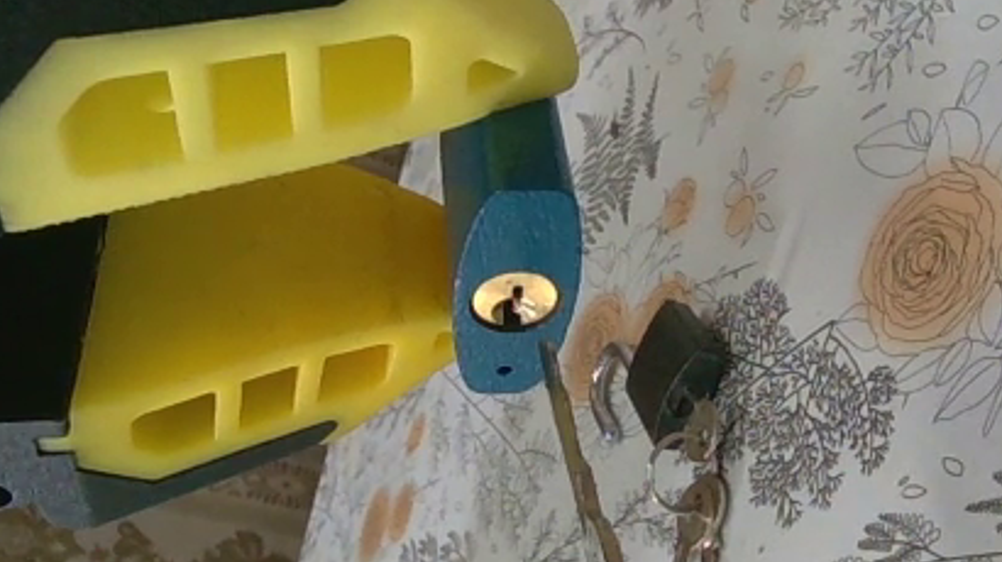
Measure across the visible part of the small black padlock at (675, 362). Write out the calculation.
Physical size ≈ 3.0 cm
Endpoints: (635, 407), (708, 328)
Size in pixels = sqrt((708 - 635)^2 + (407 - 328)^2) = 108 px
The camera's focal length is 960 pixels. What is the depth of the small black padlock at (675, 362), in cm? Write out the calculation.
Distance = focal length * physical size / size in pixels = 960 * 3.0 / 108 = 26.7 cm
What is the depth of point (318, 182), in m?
0.141
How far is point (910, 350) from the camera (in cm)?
19.7
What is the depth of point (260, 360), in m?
0.121
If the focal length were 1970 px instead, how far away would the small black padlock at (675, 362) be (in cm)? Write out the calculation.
Distance = focal length * physical size / size in pixels = 1970 * 3.0 / 108 = 54.7 cm
